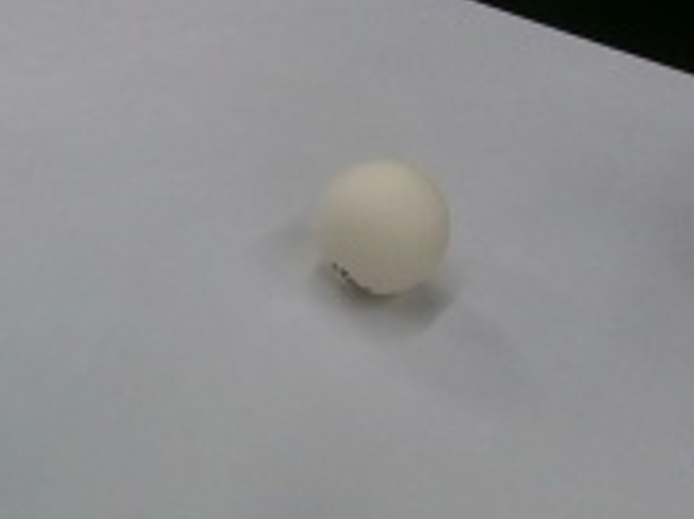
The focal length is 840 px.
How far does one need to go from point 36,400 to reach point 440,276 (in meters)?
0.136

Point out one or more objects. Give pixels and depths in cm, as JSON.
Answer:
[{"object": "ball", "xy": [385, 226], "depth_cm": 24.0}]

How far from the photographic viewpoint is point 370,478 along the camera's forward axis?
0.670ft

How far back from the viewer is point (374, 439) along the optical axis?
0.707ft

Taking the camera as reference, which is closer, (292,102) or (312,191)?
(312,191)

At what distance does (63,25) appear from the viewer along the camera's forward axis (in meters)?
0.389

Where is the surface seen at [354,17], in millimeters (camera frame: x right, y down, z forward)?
(3, -132, 468)

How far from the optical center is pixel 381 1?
495 mm

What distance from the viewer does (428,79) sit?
41.5 centimetres

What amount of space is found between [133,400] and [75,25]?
248mm

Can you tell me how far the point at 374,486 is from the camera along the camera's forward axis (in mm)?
203

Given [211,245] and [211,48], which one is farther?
[211,48]

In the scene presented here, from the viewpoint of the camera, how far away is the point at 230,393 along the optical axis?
8.54 inches

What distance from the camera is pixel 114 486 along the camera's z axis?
0.185 metres

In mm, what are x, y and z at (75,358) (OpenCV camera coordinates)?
(-72, 26, 215)

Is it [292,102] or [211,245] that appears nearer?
[211,245]

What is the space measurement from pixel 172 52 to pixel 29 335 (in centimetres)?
20.6

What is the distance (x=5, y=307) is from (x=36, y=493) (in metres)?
0.065
